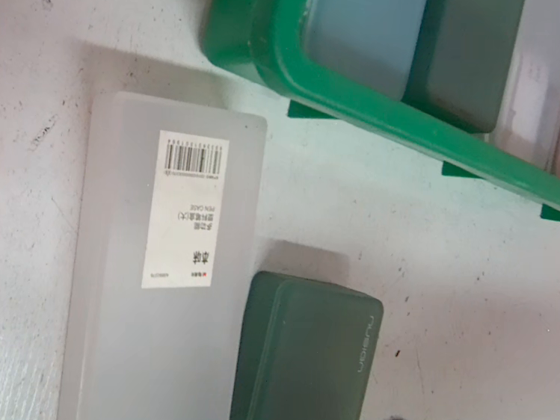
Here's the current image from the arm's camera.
[request] Which is at a greater distance from the camera, point column 502, row 30 or point column 552, row 107?
[reply] Point column 552, row 107.
